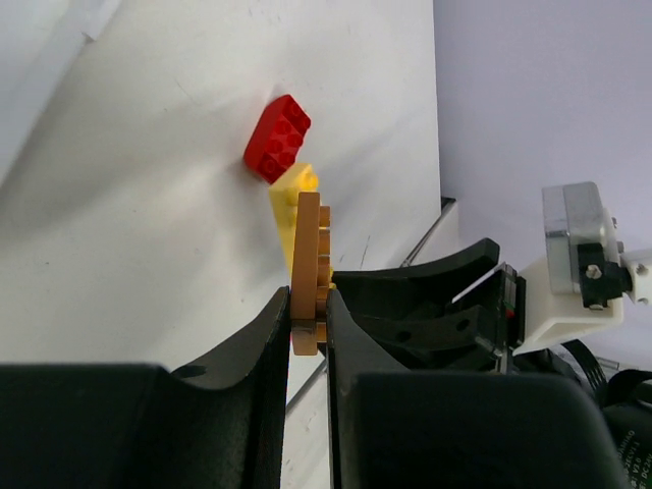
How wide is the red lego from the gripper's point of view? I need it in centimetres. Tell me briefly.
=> Approximately 3.4 cm.
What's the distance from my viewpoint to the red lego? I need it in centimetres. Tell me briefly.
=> 28.2 cm from the camera.
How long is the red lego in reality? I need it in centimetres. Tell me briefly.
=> Around 5.9 cm long.
